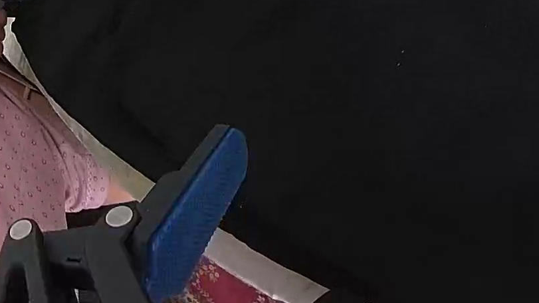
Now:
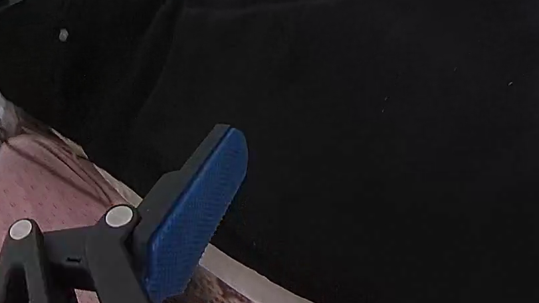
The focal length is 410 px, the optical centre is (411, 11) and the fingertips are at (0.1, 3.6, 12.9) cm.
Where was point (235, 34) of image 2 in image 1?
out of view
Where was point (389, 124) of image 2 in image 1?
[405, 78]
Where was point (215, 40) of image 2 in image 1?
out of view
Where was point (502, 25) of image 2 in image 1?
out of view
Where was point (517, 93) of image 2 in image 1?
out of view
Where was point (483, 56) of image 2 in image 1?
[515, 16]
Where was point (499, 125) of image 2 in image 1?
[530, 91]
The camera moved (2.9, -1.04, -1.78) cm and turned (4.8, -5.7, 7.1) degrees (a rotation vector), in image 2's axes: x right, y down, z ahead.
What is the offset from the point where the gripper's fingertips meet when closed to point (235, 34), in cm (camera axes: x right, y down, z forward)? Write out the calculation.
Match in image 1: out of view, so can't triangulate
Depth by eye ≈ 26.3 cm
Right of the camera ≈ -12.1 cm
Down from the camera ≈ 1.6 cm
From the fingertips = (right, down, depth) - fingertips = (-12.1, 1.6, 26.3) - (0.1, 3.6, 12.9) = (-12.2, -2.0, 13.4) cm
Would closing now pinch that exact spot? no
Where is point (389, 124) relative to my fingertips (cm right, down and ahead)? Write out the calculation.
Match in image 1: (405, 78)
Lens distortion: small
Corrected for the turn = (405, 78) rotated by (-4.8, 5.7, -7.1) degrees = (457, 112)
Parallax in x = 457 - 389 = 68 px
Pixels from centre = 457 - 411 = 46 px
Depth = (focal length × move right - pixels from centre × move ahead) / parallax = (410 × 2.9 - 46 × (-1.78)) / 68 = (1189 - (-81.88)) / 68 = 1270.88 / 68 = 18.7 cm
Right of the camera ≈ -1.1 cm
Down from the camera ≈ 5.3 cm
From the fingertips = (right, down, depth) - fingertips = (-1.1, 5.3, 18.7) - (0.1, 3.6, 12.9) = (-1.2, 1.7, 5.8) cm
Would closing now pinch that exact spot? no
